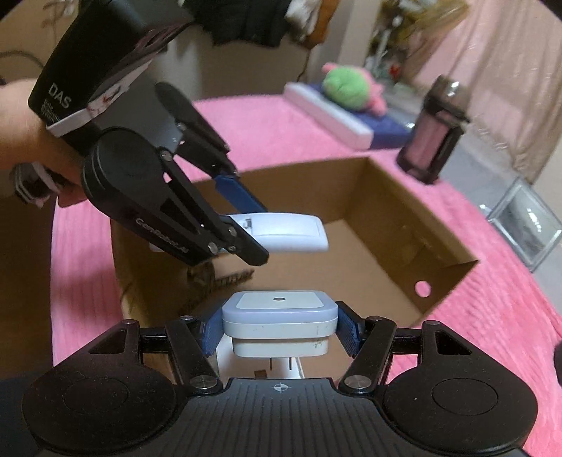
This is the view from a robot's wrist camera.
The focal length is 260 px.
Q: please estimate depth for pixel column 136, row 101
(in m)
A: ~0.112 meters
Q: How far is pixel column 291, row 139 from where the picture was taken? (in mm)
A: ~579 millimeters
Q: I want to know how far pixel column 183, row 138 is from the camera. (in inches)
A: ~6.1 inches
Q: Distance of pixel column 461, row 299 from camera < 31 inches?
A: Yep
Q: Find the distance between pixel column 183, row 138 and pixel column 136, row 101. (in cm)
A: ~4.7 centimeters
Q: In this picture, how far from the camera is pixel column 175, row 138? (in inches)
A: ~5.3 inches
